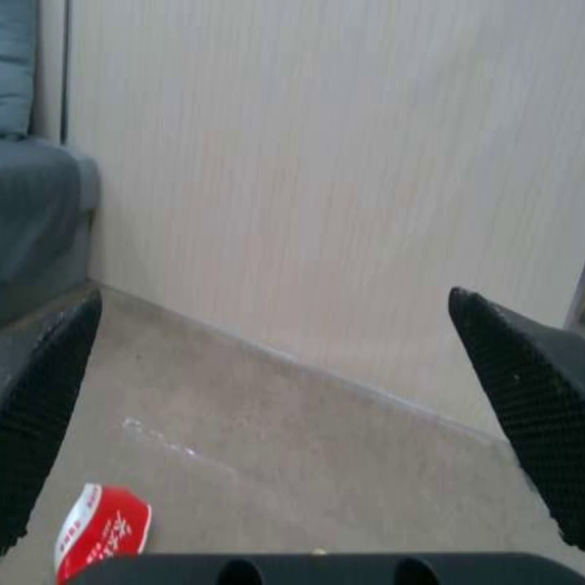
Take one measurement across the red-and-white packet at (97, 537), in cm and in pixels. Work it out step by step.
Actual size ≈ 11.0 cm
Opposite edges: (60, 530), (144, 547)
Size in pixels = √((144 - 60)² + (547 - 530)²) = 86 px
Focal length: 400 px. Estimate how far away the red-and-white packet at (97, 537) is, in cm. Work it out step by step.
Depth = focal length · actual size / size in pixels = 400 · 11.0 / 86 = 51.2 cm
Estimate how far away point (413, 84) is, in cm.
83.3
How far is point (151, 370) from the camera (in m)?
0.89
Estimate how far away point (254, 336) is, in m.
1.09
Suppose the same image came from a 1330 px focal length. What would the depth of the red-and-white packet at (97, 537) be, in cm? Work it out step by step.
Depth = focal length · actual size / size in pixels = 1330 · 11.0 / 86 = 170.1 cm
